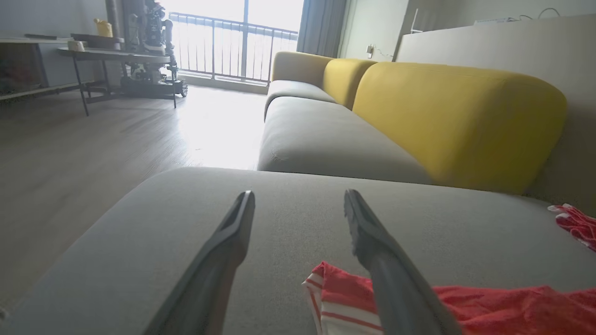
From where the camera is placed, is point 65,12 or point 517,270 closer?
point 517,270

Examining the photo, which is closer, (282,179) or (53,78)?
(282,179)

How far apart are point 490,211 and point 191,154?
1.43 metres

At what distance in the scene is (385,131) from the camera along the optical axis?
117.1 cm

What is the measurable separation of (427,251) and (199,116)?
2.22 m

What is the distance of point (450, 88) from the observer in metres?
0.78

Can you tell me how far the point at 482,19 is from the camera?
4.216 ft

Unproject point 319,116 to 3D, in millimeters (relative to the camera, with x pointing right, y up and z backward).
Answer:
(104, 299, -1115)

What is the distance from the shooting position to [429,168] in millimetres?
831

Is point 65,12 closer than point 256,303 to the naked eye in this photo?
No

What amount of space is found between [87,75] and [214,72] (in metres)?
1.86

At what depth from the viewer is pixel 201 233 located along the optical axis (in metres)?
0.31

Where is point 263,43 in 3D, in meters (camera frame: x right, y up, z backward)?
(-0.550, 2.129, -3.573)

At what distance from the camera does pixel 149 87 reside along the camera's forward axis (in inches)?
96.17

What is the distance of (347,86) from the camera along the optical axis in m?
1.82

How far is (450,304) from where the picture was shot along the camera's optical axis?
0.25 metres

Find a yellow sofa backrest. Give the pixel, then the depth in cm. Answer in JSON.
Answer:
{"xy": [457, 116], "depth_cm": 73.0}

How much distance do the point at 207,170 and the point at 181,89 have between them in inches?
104.52
